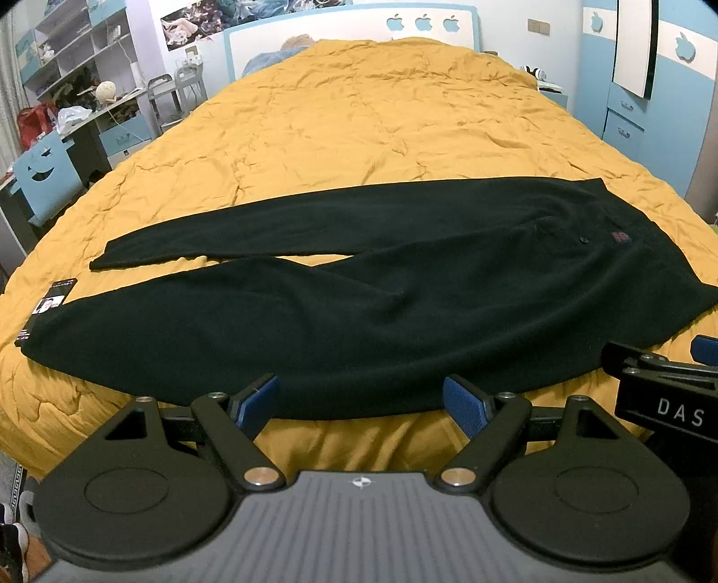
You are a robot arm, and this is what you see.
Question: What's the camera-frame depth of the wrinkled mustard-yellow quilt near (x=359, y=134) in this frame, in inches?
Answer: About 27.3 in.

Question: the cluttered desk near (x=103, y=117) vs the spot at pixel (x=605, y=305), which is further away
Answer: The cluttered desk near (x=103, y=117).

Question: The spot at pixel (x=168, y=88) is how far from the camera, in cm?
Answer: About 143.1 cm.

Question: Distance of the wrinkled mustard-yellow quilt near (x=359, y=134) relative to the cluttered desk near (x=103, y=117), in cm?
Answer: About 196.8 cm.

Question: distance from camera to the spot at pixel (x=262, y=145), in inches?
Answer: About 28.1 in.

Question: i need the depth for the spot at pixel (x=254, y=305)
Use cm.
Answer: About 27.5 cm.

